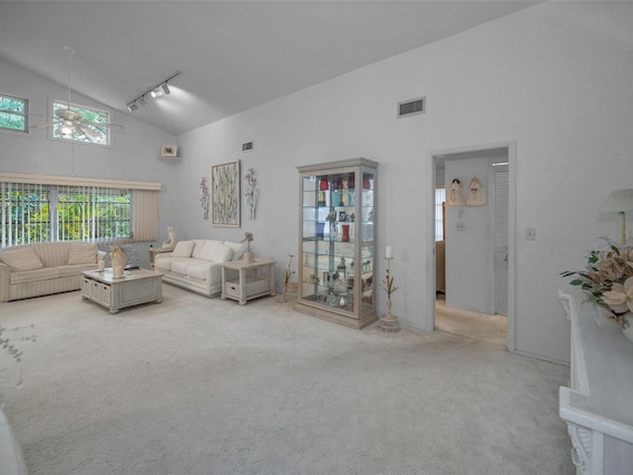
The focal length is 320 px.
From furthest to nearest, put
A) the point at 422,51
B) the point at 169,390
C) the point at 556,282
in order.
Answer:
1. the point at 422,51
2. the point at 556,282
3. the point at 169,390

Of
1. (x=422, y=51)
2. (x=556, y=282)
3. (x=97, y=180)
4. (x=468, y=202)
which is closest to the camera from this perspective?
(x=556, y=282)

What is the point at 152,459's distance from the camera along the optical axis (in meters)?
1.84

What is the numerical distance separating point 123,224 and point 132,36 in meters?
4.35

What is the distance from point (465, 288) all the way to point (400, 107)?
275 centimetres

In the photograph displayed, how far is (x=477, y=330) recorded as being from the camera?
3837 millimetres

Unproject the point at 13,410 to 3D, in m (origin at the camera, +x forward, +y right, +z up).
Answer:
(2.31, -2.14, -1.22)

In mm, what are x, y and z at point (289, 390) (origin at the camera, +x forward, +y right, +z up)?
(2528, -213, -1202)

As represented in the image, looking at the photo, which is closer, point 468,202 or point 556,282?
point 556,282

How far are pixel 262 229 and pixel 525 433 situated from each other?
186 inches

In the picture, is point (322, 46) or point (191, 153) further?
point (191, 153)

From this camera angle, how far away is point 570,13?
2850mm

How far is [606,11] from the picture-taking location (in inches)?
106

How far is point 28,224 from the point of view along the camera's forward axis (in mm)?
6184

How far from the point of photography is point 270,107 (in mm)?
5616

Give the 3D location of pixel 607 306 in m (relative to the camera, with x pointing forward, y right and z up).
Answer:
(1.40, 1.29, -0.30)

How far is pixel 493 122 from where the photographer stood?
3.29 metres

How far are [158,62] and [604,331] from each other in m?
5.96

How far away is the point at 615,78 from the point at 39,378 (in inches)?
216

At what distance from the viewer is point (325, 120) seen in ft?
15.7

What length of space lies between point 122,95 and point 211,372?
6.00 m

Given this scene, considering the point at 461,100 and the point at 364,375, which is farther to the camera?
the point at 461,100

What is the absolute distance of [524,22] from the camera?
308 cm
